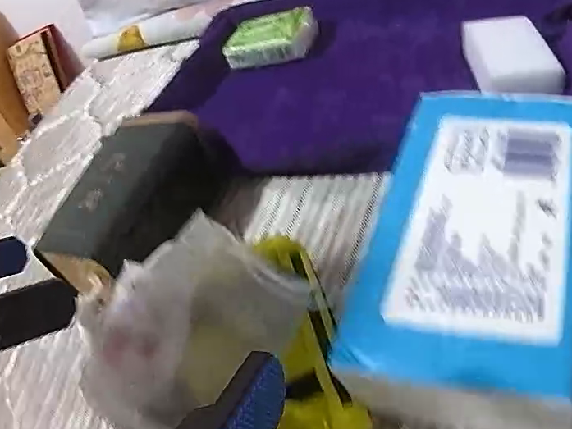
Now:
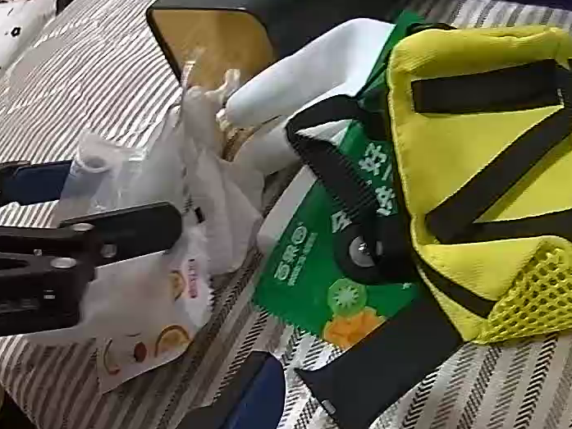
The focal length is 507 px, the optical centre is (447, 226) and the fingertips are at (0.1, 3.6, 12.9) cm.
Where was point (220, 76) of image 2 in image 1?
[90, 285]
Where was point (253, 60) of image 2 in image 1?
[106, 278]
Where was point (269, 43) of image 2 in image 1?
[113, 276]
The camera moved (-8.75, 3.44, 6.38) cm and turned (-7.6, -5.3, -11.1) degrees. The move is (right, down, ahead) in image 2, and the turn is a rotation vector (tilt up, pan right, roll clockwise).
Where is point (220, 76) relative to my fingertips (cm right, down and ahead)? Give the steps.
Same point in image 1: (90, 285)
Lens distortion: too large to triangulate
Depth by eye ≈ 21.0 cm
Right of the camera ≈ -10.5 cm
Down from the camera ≈ -6.9 cm
Offset = (right, down, depth) − fingertips = (-10.5, -6.9, 21.0) − (0.1, 3.6, 12.9) = (-10.6, -10.5, 8.1) cm
Would closing now pinch that exact spot? no
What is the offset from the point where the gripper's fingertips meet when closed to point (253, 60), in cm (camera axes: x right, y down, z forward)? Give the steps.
Same point in image 1: (106, 278)
Lens distortion: too large to triangulate
Depth by eye ≈ 19.2 cm
Right of the camera ≈ -8.1 cm
Down from the camera ≈ -6.9 cm
Offset = (right, down, depth) − fingertips = (-8.1, -6.9, 19.2) − (0.1, 3.6, 12.9) = (-8.2, -10.5, 6.3) cm
Would closing now pinch that exact spot? no
